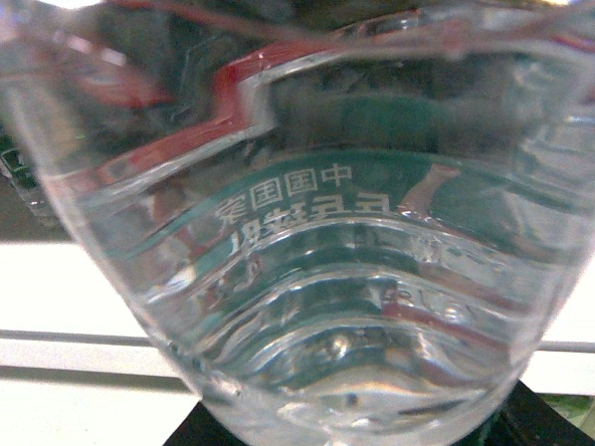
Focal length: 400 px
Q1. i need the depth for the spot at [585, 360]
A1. 24.2cm, roughly.

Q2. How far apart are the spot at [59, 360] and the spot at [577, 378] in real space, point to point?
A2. Around 36.7cm.

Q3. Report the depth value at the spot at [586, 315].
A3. That's 25.5cm.

